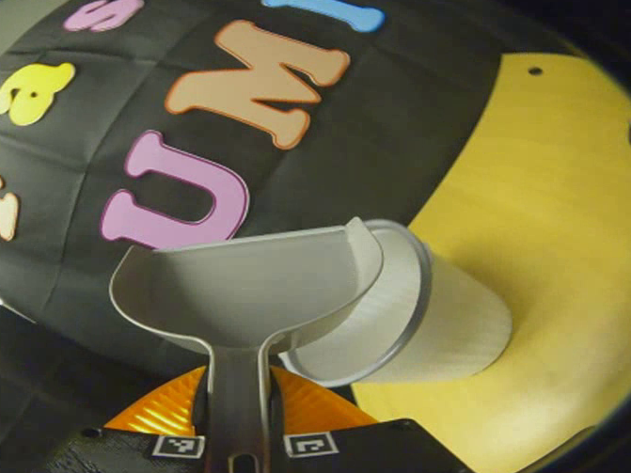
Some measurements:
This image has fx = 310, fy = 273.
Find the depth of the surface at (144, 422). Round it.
The surface at (144, 422) appears at a camera distance of 3 in.

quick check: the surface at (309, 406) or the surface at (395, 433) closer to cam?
Out of the surface at (309, 406) and the surface at (395, 433), closest to the camera is the surface at (395, 433).

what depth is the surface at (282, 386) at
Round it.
The distance between the lens and the surface at (282, 386) is 4 in.

